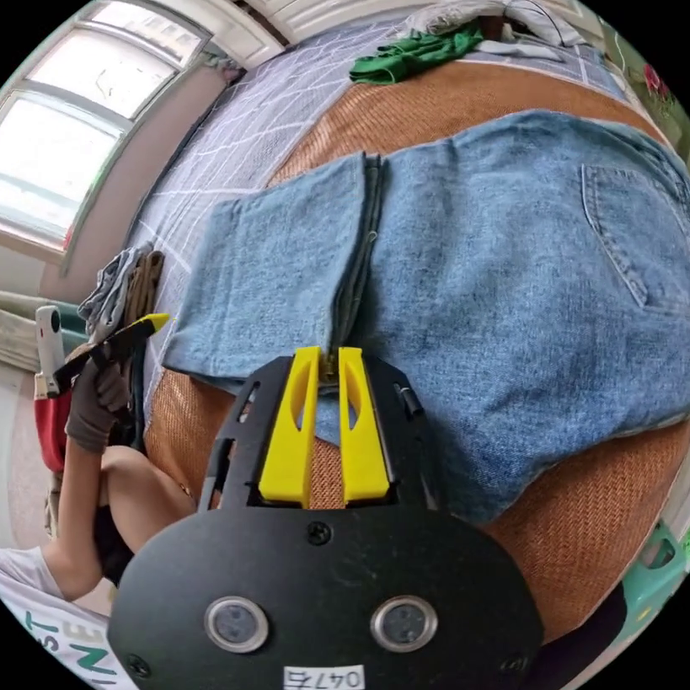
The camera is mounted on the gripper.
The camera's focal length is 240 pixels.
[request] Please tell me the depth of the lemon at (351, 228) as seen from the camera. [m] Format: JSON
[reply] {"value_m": null}
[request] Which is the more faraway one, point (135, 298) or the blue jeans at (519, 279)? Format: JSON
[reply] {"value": "point (135, 298)"}
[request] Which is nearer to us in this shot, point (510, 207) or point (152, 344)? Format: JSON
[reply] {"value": "point (510, 207)"}
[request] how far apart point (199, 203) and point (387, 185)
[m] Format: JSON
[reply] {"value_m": 0.601}
